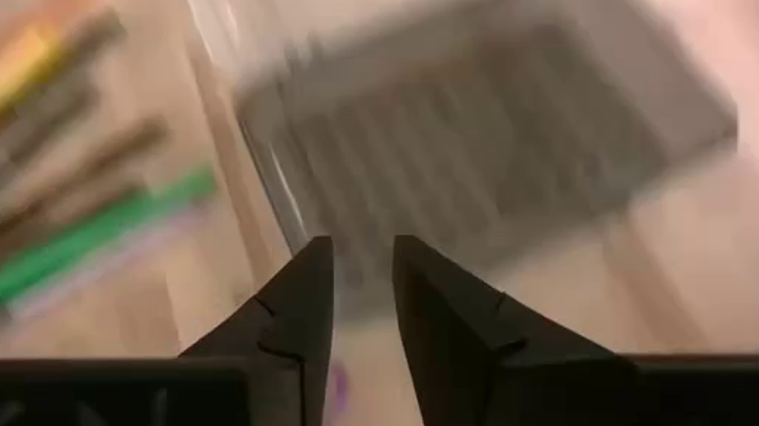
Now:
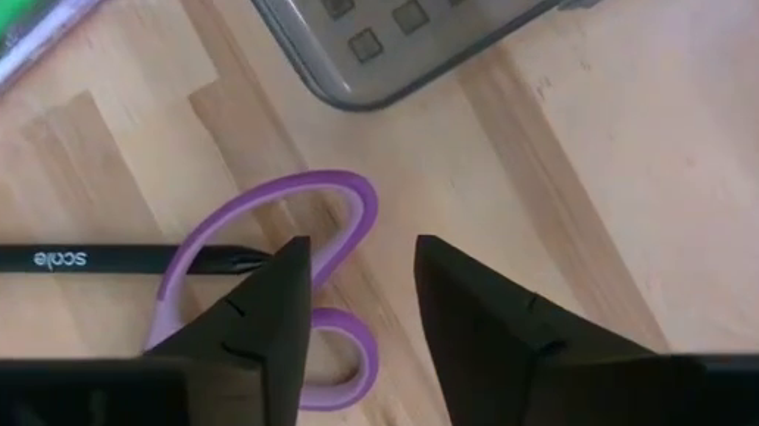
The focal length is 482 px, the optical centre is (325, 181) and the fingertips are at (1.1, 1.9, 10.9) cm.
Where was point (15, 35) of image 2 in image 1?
[128, 235]
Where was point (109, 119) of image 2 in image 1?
[173, 296]
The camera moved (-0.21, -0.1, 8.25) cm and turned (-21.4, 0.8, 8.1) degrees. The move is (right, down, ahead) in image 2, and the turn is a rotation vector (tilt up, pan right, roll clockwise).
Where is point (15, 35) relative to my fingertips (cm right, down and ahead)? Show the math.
Same point in image 1: (128, 235)
Lens distortion: small
Without the rotation = (128, 235) rotated by (21.4, -0.8, -8.1) degrees = (113, 81)
Disparity in x = 113 - 15 = 98 px
Pixels from centre = 113 - 325 = -212 px
Depth = (focal length * move right - pixels from centre * move ahead) / disparity = (482 * (-0.21) - (-212) * 8.25) / 98 = (-101.22 - (-1749)) / 98 = 1647.78 / 98 = 16.8 cm
Right of the camera = (x - centre x) * depth / focal length = (15 - 325) * 16.8 / 482 = -10.8 cm
Down from the camera = (y - centre y) * depth / focal length = (35 - 181) * 16.8 / 482 = -5.1 cm
From the fingertips = (right, down, depth) - fingertips = (-10.8, -5.1, 16.8) - (1.1, 1.9, 10.9) = (-11.9, -7.0, 5.9) cm
Between the fingers? no
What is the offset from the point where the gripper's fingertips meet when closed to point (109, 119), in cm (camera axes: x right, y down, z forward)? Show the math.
Same point in image 1: (173, 296)
Lens distortion: small
Without the rotation = (173, 296) rotated by (21.4, -0.8, -8.1) degrees = (174, 134)
Disparity in x = 174 - 109 = 65 px
Pixels from centre = 174 - 325 = -151 px
Depth = (focal length * move right - pixels from centre * move ahead) / disparity = (482 * (-0.21) - (-151) * 8.25) / 65 = (-101.22 - (-1245.75)) / 65 = 1144.53 / 65 = 17.6 cm
Right of the camera = (x - centre x) * depth / focal length = (109 - 325) * 17.6 / 482 = -7.9 cm
Down from the camera = (y - centre y) * depth / focal length = (119 - 181) * 17.6 / 482 = -2.3 cm
From the fingertips = (right, down, depth) - fingertips = (-7.9, -2.3, 17.6) - (1.1, 1.9, 10.9) = (-9.0, -4.2, 6.7) cm
Between the fingers? no
